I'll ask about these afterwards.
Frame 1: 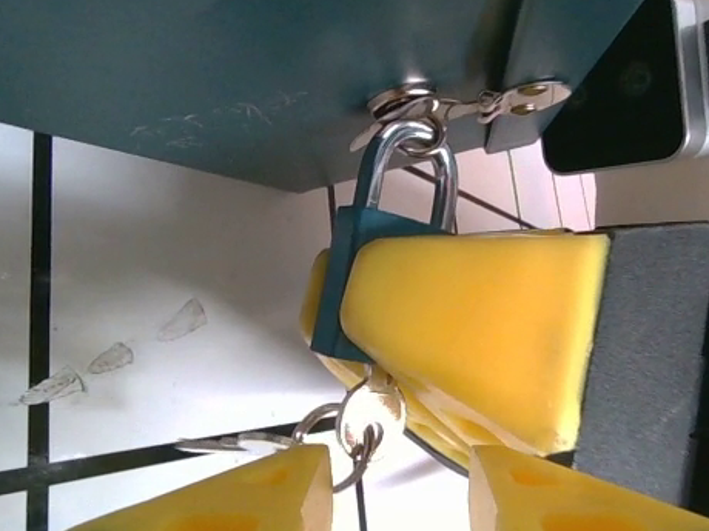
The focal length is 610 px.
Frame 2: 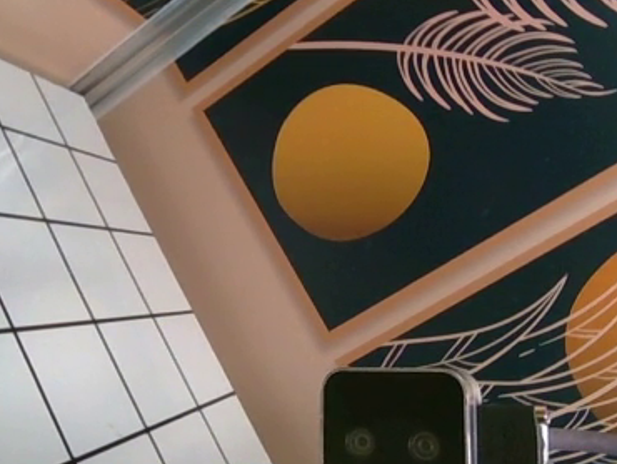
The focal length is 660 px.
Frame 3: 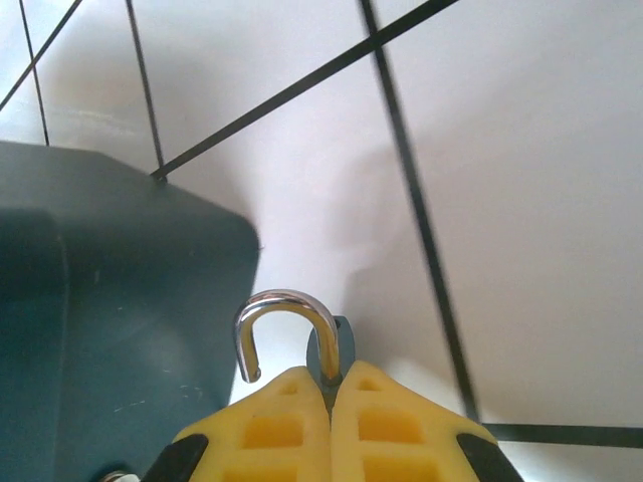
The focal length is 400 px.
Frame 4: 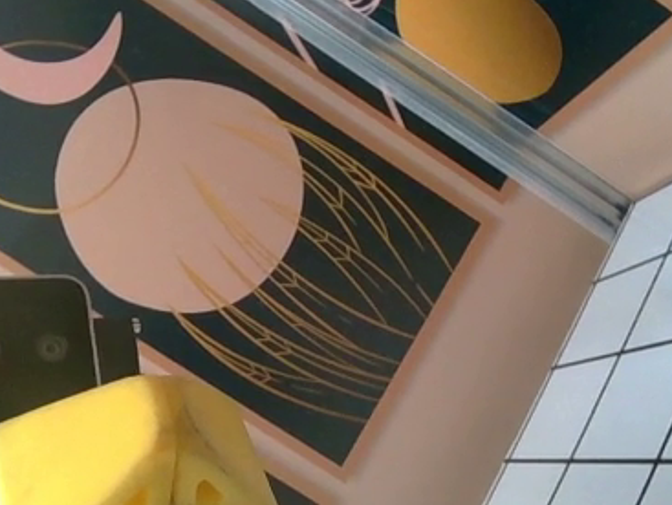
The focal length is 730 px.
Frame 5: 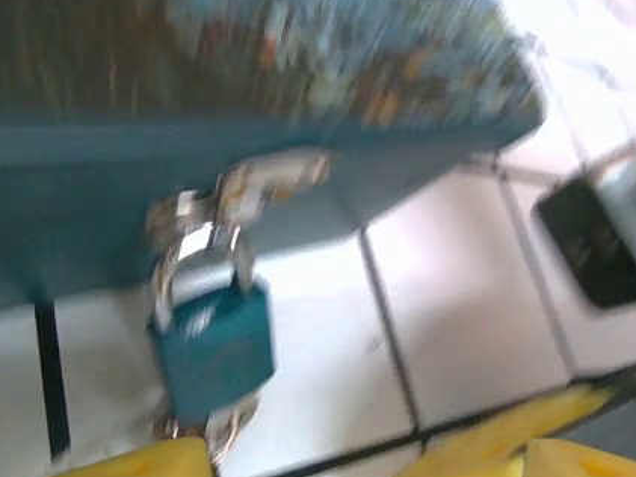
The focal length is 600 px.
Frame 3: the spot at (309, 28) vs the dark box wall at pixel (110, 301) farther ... The spot at (309, 28)
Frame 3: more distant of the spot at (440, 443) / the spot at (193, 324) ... The spot at (193, 324)
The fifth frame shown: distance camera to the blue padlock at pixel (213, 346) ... 5 inches
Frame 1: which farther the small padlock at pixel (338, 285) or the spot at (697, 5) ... The spot at (697, 5)
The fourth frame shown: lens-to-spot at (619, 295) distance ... 26 inches
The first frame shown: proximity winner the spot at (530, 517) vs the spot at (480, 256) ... The spot at (530, 517)
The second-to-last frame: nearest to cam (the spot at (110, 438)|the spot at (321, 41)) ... The spot at (110, 438)
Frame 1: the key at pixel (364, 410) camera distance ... 4 inches
